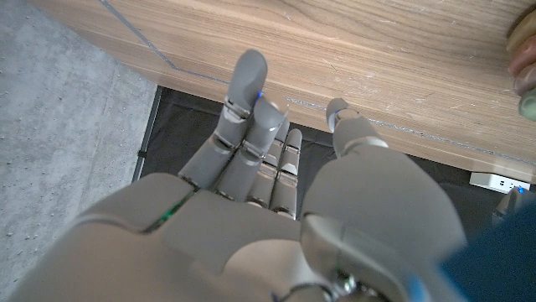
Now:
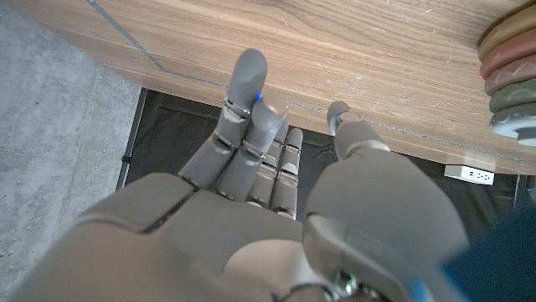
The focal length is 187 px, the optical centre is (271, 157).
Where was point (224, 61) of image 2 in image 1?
[231, 59]
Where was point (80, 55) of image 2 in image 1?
[100, 54]
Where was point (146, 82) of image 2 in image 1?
[161, 80]
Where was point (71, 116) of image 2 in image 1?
[91, 111]
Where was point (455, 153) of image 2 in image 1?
[482, 160]
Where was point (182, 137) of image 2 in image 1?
[194, 134]
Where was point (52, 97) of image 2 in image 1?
[74, 94]
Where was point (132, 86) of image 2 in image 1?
[149, 84]
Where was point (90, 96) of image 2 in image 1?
[108, 93]
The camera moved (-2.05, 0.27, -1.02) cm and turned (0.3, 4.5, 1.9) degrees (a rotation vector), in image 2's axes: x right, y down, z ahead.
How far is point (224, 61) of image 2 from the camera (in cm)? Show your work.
In image 1: (231, 59)
Lens distortion: small, but non-square pixels can throw off triangulation
Estimated depth ≈ 36.4 cm
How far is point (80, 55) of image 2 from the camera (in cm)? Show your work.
In image 1: (100, 54)
Lens distortion: small, but non-square pixels can throw off triangulation
Estimated depth ≈ 50.2 cm
